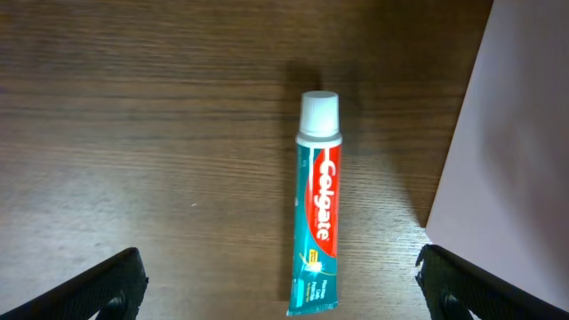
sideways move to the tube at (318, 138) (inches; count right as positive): 0.6
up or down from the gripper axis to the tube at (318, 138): up
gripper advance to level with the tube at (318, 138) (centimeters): 5.4
